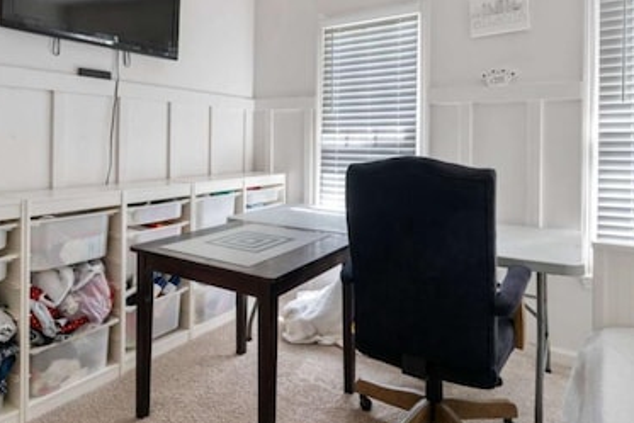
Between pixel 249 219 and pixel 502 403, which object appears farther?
pixel 249 219

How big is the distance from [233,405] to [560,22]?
2.61 meters

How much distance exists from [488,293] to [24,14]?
90.7 inches

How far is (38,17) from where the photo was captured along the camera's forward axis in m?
2.01

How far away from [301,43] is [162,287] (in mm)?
2033

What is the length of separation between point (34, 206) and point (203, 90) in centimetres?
153

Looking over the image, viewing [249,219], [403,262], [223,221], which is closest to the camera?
[403,262]

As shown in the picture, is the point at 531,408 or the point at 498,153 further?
the point at 498,153

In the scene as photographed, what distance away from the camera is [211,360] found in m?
2.56

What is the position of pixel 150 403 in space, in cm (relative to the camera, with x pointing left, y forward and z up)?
(77, 215, -86)

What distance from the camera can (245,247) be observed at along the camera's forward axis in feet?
6.31

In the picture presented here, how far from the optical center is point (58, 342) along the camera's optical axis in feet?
6.78

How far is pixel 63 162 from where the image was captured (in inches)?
92.1

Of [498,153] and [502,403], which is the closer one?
[502,403]

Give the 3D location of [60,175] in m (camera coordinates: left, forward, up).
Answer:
(1.37, 2.33, 0.20)

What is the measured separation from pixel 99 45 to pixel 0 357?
61.3 inches

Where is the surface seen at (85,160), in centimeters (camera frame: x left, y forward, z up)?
(130, 245, 30)

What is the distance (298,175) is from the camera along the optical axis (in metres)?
3.46

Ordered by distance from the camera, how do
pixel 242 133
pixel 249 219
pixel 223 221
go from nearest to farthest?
pixel 249 219 < pixel 223 221 < pixel 242 133

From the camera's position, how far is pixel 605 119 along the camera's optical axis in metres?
2.43

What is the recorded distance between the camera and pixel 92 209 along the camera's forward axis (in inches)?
86.0

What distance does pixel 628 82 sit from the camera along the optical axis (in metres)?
2.36

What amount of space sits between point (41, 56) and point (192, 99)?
0.99 m
